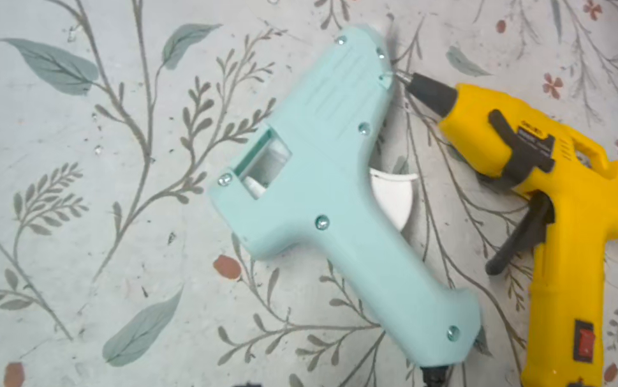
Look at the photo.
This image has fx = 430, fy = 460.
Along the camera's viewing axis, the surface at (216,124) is 19.5 cm out.
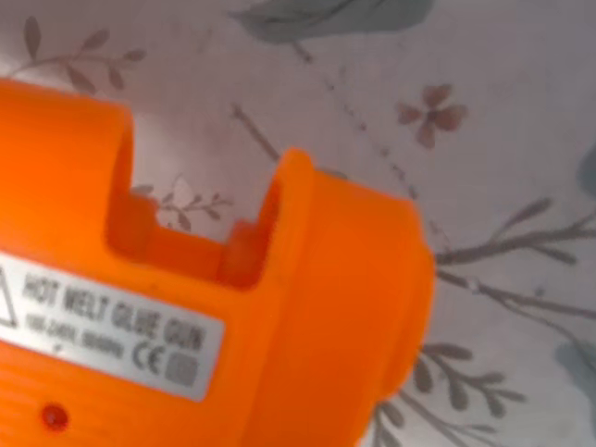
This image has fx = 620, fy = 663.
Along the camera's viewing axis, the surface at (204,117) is 12.5 cm out.
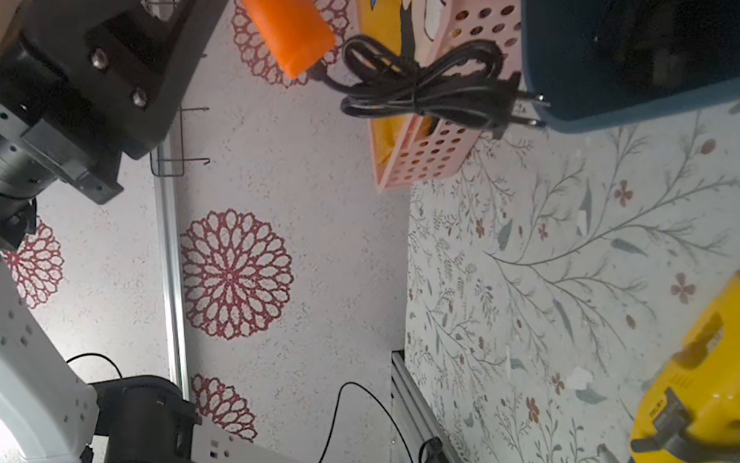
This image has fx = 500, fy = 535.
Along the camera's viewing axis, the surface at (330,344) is 86.7 cm out.
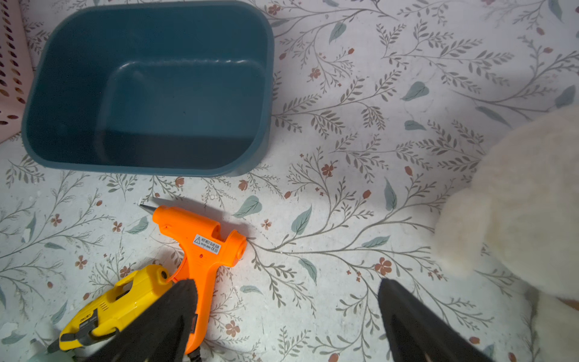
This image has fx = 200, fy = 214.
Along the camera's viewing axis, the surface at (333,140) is 23.3 cm out.
